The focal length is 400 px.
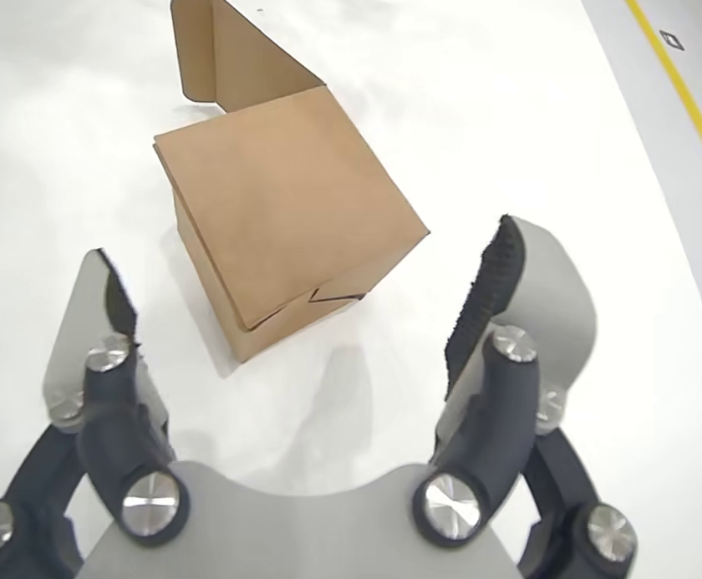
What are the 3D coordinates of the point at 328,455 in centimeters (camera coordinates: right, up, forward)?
(-1.2, -7.9, 20.1)

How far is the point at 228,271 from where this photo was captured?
0.448 ft

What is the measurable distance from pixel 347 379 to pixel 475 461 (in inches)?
5.81

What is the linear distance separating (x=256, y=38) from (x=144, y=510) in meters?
0.20

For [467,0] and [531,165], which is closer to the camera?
[531,165]

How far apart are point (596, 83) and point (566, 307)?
1.270 ft

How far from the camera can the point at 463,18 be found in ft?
1.13

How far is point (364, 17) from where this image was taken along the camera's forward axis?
1.017 ft

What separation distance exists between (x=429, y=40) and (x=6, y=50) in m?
0.32

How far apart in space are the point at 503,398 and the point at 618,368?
235mm

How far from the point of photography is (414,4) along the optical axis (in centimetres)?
33.3

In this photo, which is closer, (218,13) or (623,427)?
(218,13)

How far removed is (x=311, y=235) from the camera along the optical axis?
5.88 inches

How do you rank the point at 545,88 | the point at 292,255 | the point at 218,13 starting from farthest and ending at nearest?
the point at 545,88 > the point at 218,13 > the point at 292,255

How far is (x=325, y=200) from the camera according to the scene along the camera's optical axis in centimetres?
15.4

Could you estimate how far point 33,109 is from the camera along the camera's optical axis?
211mm

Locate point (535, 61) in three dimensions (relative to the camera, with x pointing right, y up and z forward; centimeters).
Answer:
(17.1, 21.0, 35.0)

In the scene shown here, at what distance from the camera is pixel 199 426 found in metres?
0.19

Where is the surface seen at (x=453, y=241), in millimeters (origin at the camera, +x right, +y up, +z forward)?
(64, 31, 260)

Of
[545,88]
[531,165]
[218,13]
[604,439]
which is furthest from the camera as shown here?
[545,88]

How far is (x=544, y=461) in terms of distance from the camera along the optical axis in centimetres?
8.2

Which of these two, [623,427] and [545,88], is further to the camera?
[545,88]

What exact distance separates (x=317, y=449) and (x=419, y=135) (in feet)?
0.70
